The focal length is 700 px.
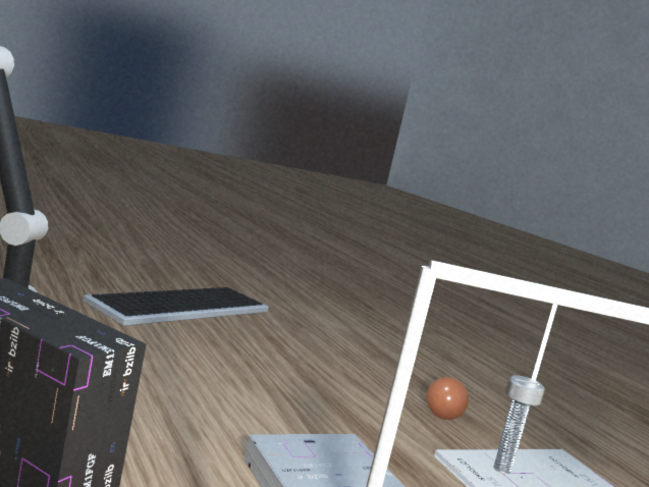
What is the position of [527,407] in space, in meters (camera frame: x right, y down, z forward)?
(0.107, 0.087, 0.369)

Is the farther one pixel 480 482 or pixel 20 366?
pixel 480 482

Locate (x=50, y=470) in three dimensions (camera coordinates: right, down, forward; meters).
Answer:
(-0.194, 0.160, 0.490)

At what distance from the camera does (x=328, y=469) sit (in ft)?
2.602

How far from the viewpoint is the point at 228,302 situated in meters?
1.422

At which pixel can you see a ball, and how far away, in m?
(447, 398), 1.074 m

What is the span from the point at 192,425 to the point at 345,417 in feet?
0.800

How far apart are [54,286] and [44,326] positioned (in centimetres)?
86.3

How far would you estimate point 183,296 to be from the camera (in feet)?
4.548

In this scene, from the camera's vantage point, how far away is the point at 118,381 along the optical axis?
0.512 m

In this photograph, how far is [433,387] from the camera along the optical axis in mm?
1095

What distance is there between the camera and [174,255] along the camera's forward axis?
179.3 centimetres

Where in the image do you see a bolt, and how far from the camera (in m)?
[517, 418], 0.371 m

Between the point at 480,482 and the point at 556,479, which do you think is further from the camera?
the point at 556,479

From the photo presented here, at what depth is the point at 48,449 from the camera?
1.610ft

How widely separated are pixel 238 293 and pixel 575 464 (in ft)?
2.495

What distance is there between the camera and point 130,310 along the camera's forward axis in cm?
123.4

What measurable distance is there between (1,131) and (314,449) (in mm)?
709

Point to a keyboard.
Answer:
(173, 305)

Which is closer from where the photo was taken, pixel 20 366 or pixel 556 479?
pixel 20 366
